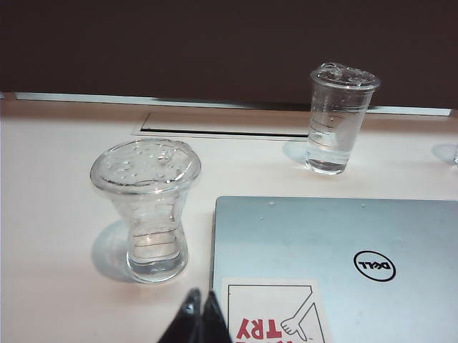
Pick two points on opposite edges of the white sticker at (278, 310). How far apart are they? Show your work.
True size ≈ 8.6 cm
Edge pixels: (224, 310), (323, 310)
Apparent size = 323 - 224 = 99 px
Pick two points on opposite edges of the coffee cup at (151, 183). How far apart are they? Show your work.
True size ≈ 13.1 cm
Edge pixels: (132, 141), (184, 257)
Apparent size = √((184 - 132)² + (257 - 141)²) = 127 px
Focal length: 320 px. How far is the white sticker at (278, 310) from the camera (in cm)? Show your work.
Depth = focal length × true size / apparent size = 320 × 8.6 / 99 = 27.8 cm
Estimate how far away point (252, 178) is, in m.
0.494
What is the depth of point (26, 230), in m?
0.379
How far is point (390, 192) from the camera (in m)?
0.478
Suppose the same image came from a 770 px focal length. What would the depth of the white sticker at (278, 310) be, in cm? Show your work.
Depth = focal length × true size / apparent size = 770 × 8.6 / 99 = 66.9 cm
